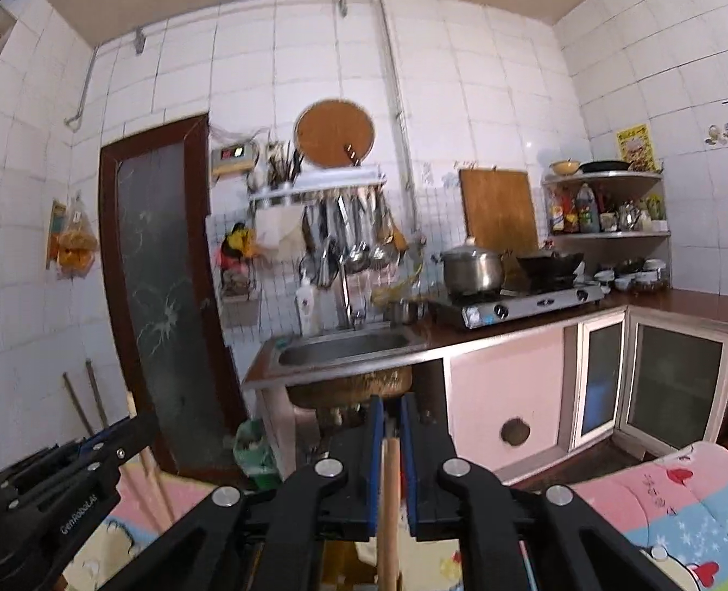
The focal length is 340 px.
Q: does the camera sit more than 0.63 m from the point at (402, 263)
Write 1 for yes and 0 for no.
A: 1
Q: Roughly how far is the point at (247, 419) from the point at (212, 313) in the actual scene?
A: 0.53 m
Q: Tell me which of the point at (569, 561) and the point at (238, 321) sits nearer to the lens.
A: the point at (569, 561)
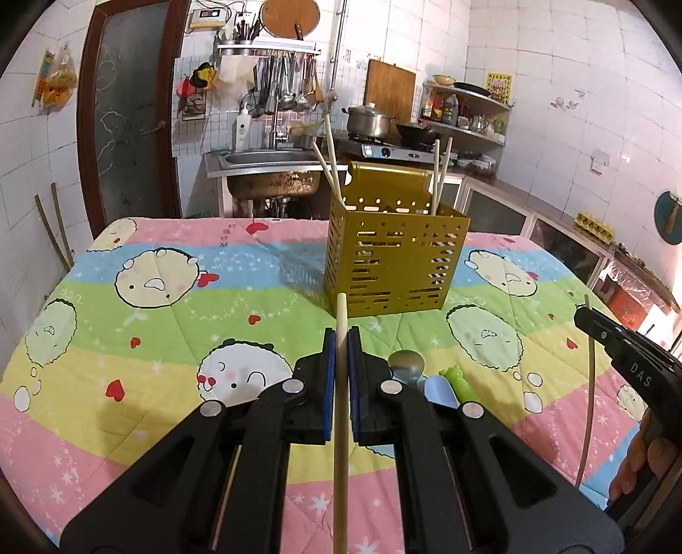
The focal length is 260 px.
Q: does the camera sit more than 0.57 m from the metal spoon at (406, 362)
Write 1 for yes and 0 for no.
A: 0
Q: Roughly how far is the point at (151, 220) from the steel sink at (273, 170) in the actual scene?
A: 0.60 m
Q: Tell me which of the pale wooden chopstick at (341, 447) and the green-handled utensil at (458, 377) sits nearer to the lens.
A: the pale wooden chopstick
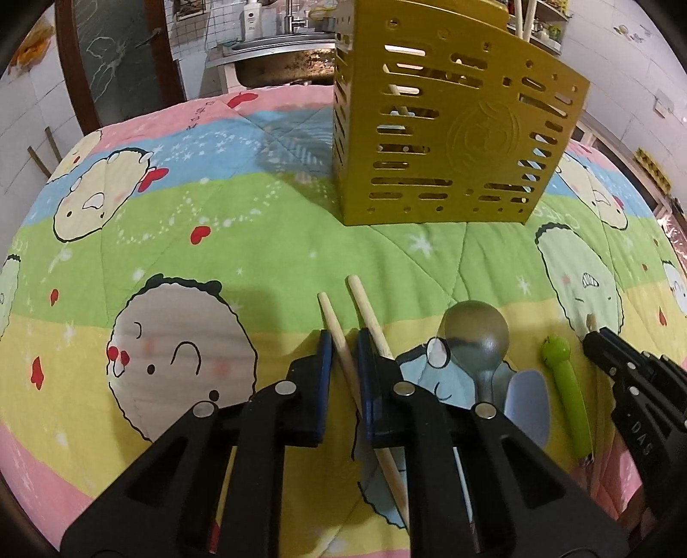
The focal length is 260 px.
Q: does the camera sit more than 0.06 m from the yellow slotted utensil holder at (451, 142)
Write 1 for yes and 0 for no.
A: 1
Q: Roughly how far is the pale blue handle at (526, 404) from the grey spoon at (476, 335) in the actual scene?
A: 0.05 m
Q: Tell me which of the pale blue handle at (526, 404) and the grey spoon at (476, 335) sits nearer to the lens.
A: the pale blue handle
